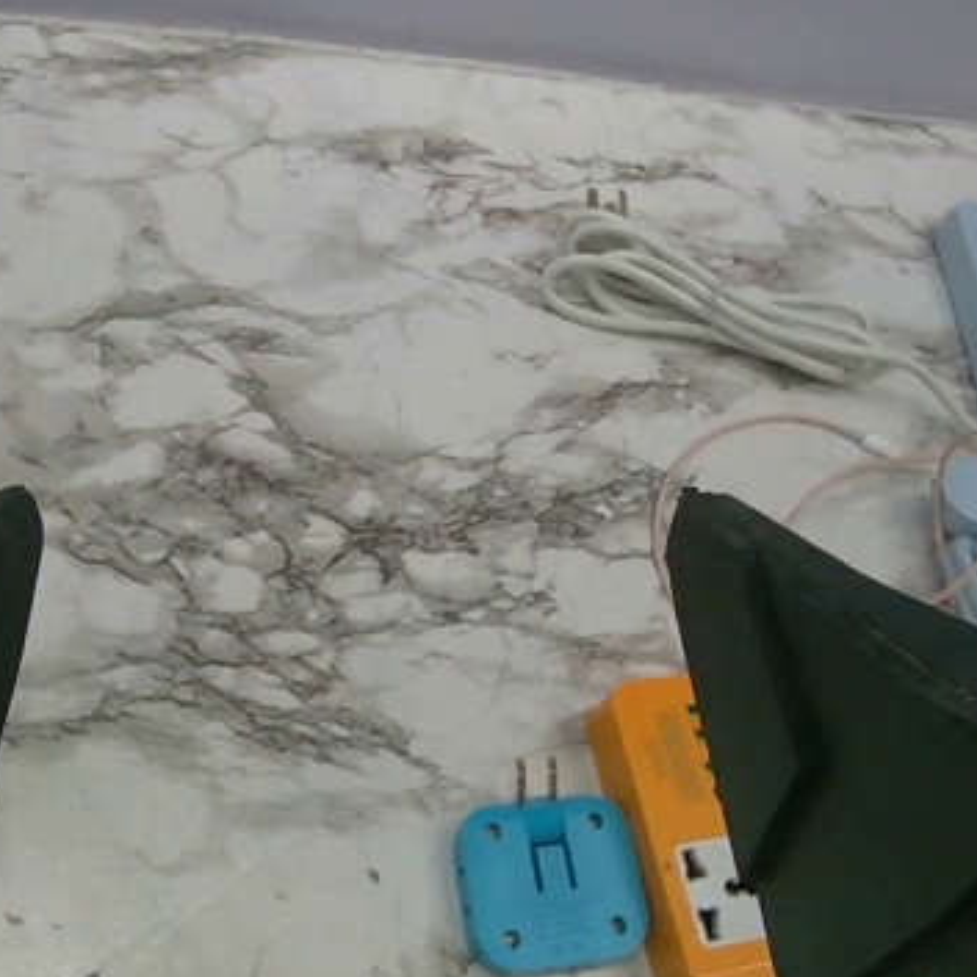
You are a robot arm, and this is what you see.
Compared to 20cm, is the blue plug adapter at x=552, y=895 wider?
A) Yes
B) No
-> B
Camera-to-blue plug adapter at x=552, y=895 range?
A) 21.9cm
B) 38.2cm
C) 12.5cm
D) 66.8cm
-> B
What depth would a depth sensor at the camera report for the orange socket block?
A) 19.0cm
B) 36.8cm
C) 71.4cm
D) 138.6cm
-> B
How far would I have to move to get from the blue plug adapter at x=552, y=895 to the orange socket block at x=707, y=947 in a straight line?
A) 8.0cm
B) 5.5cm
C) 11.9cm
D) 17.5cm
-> B
